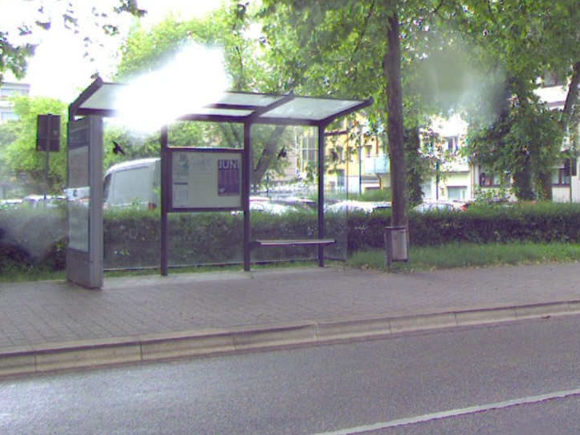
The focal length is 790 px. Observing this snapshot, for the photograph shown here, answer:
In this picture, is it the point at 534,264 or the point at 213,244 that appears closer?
the point at 534,264

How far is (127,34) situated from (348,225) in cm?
3157

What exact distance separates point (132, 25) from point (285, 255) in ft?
104

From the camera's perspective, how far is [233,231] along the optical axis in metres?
15.8

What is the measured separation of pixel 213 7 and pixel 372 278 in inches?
1337

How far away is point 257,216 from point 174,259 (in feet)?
6.33

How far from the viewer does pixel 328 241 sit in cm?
1687

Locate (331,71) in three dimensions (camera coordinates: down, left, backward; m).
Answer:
(-3.28, -0.98, -18.11)

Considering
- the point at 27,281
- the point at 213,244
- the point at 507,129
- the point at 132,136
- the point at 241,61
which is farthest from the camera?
the point at 132,136

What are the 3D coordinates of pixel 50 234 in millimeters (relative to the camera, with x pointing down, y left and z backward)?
(279, 4236, -14145)

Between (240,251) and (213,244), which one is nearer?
(240,251)

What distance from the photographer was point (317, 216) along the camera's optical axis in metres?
14.4

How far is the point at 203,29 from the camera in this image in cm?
3986

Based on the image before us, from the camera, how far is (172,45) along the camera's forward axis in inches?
1625

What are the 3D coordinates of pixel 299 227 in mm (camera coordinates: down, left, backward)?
(204, -218, -16514)

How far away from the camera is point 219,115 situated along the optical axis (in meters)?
13.4

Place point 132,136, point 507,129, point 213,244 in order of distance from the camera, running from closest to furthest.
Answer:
point 213,244 → point 507,129 → point 132,136

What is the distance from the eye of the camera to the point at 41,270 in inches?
501

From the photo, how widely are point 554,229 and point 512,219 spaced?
1.53 metres

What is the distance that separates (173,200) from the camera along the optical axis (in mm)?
13015

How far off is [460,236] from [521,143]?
464 inches

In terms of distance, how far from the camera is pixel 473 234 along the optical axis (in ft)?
61.1
